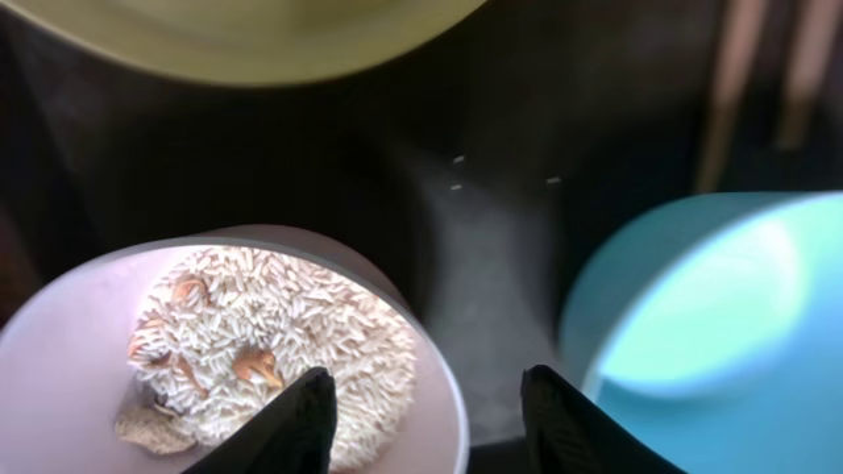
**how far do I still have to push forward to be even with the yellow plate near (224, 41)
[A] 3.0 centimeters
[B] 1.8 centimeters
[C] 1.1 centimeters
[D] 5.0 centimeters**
D

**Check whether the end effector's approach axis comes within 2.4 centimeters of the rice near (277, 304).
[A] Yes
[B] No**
B

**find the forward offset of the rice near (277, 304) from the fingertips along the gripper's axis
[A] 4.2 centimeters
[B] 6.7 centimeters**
A

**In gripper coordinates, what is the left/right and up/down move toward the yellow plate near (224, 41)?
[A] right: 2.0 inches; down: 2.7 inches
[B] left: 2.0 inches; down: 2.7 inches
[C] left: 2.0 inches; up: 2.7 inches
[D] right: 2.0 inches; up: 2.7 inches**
C

